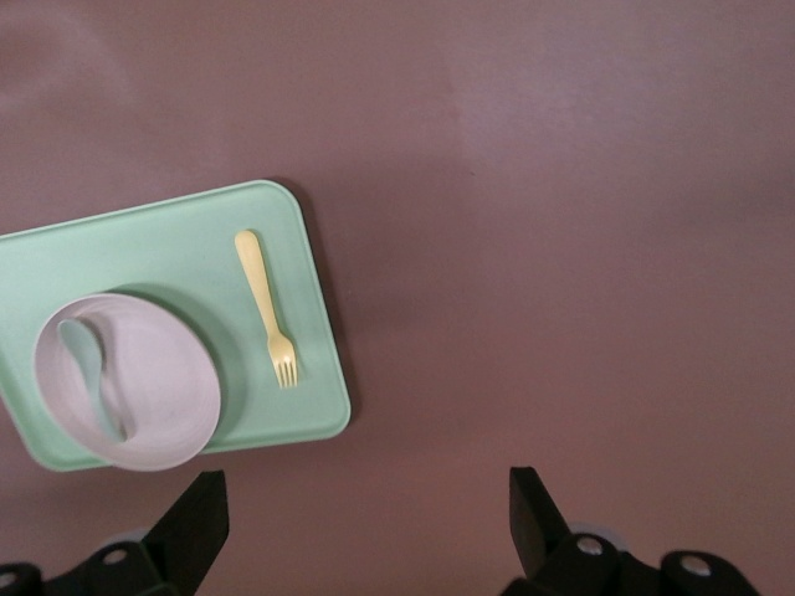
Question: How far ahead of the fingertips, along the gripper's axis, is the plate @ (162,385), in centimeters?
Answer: 33.8 centimeters

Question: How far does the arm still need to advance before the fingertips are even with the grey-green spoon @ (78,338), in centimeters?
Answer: 32.1 centimeters

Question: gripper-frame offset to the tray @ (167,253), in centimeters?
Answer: 21.1 centimeters left, 6.9 centimeters up and 30.9 centimeters forward

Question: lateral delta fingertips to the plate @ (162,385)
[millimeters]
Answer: 238 millimeters left

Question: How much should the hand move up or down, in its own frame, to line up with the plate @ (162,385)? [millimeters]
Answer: 70 millimeters down

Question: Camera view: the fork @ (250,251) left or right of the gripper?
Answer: left

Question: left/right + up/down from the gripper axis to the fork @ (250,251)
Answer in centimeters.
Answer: 12.7 centimeters left and 7.1 centimeters up

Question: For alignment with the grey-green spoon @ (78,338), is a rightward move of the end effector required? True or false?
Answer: false

